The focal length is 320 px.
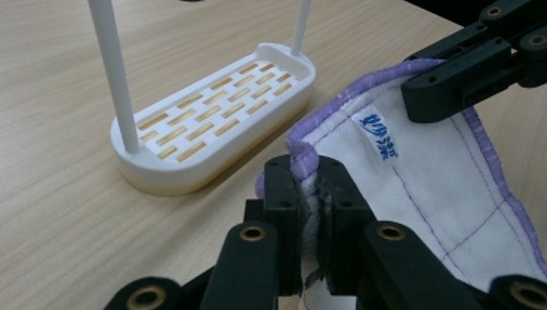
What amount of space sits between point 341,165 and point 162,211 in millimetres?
125

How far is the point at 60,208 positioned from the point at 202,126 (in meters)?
0.093

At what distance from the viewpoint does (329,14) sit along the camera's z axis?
1.285 ft

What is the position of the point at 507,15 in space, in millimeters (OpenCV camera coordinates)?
(97, -58, 132)

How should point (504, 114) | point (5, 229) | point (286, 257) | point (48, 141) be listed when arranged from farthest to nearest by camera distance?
point (504, 114) → point (48, 141) → point (5, 229) → point (286, 257)

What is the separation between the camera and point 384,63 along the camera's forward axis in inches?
13.16

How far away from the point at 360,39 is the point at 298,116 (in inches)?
6.52

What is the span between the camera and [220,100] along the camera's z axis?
235 millimetres

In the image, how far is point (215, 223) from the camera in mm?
183

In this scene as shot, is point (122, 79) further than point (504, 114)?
No

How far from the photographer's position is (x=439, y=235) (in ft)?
0.436

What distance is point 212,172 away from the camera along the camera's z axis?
19.6 centimetres

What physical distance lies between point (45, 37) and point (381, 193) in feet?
0.983

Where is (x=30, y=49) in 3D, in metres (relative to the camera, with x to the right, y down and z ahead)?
(-0.195, -0.084, 0.258)

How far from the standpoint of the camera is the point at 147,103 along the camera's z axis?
0.783 ft

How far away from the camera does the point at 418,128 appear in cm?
13.8

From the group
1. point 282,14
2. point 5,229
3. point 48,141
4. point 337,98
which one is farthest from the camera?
point 282,14

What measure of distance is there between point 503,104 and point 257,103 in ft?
0.833

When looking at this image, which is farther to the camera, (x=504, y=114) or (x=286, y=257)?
(x=504, y=114)

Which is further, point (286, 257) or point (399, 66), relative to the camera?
point (399, 66)

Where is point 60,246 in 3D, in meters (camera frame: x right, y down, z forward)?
(-0.107, 0.046, 0.161)

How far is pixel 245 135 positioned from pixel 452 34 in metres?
0.123

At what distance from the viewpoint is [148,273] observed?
15.9cm
